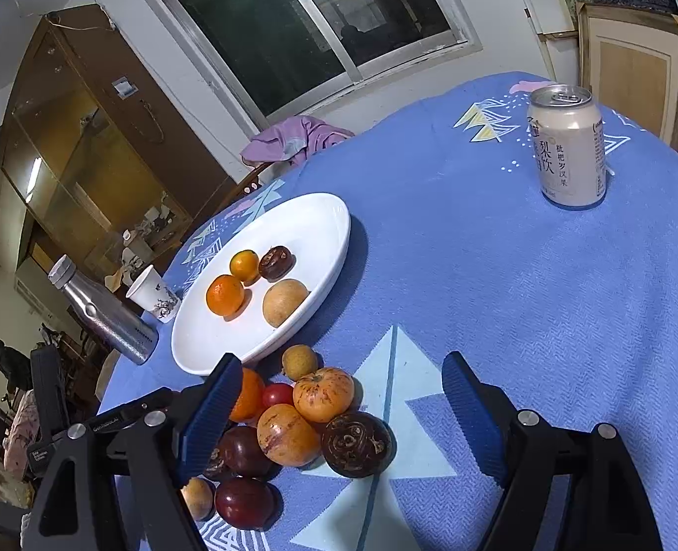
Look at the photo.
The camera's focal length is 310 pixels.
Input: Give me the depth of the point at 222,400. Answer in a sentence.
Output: The camera is 9.2 cm from the point at 222,400.
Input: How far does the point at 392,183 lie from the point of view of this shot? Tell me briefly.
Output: Somewhere near 35.8 cm.
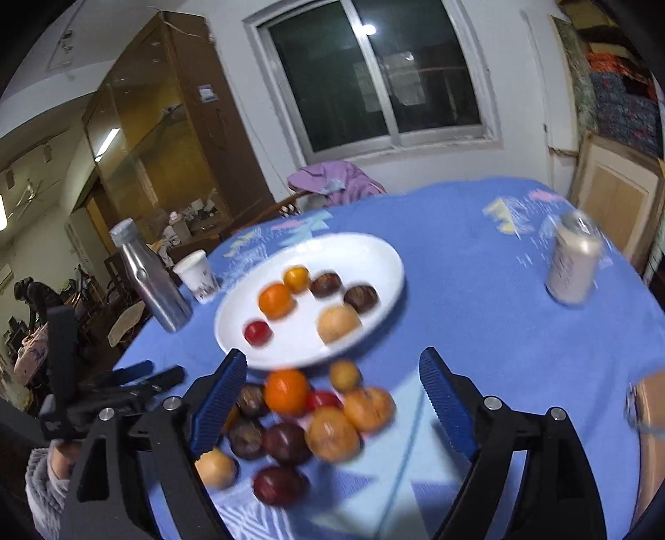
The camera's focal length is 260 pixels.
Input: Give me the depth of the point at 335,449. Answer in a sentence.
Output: The camera is 15.2 cm from the point at 335,449.
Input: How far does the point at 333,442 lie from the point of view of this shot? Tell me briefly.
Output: Somewhere near 15.4 cm.
